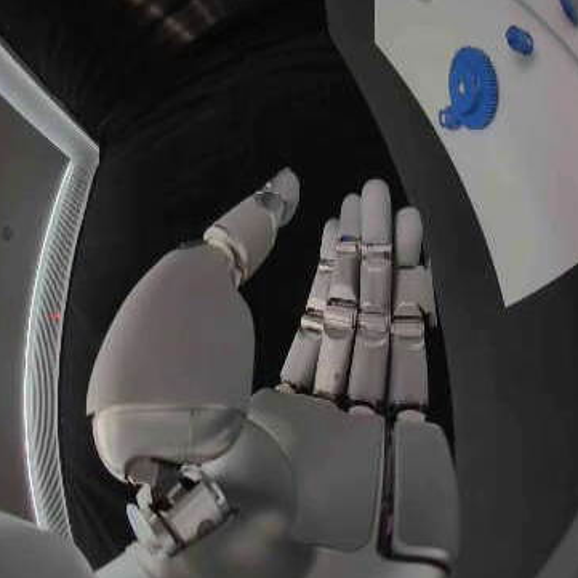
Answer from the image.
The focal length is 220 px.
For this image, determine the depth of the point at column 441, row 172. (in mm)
225
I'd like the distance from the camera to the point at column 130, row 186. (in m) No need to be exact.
1.07
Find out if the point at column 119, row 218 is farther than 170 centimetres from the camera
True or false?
false
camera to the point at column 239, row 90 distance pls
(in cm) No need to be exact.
95
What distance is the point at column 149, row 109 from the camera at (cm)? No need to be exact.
109
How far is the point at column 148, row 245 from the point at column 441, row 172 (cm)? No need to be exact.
122
